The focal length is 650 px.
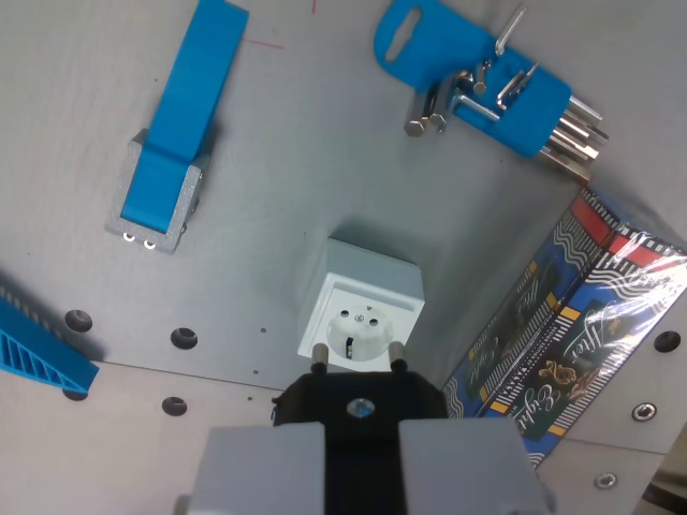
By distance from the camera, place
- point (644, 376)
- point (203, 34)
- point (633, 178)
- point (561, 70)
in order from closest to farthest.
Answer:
point (203, 34)
point (561, 70)
point (633, 178)
point (644, 376)

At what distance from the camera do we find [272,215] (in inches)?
15.79

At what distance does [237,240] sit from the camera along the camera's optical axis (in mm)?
408

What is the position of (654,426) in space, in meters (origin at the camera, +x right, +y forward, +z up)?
(0.225, 0.489, -0.123)

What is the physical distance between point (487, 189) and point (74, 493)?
38.8 cm

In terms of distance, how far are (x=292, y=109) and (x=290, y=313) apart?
0.451ft

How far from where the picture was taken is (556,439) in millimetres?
412

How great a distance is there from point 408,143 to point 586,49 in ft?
0.360

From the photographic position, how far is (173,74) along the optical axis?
1.121ft

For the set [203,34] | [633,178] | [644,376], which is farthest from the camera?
[644,376]

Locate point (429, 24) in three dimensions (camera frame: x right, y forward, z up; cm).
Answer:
(4.1, 34.5, 12.6)

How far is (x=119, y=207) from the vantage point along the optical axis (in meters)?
0.355

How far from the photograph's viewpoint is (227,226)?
404 millimetres

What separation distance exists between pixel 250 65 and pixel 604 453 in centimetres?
38.4

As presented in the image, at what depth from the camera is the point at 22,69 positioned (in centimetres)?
36.0

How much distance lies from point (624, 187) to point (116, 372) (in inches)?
14.08

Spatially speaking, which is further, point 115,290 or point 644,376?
point 644,376

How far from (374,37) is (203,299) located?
0.649ft

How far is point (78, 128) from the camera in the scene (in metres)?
0.375

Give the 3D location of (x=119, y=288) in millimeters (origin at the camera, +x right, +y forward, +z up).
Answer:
(-151, 422, -17)

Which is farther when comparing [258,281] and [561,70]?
[258,281]

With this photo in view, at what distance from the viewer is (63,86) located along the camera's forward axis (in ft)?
1.195

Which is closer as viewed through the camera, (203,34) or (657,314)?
(203,34)
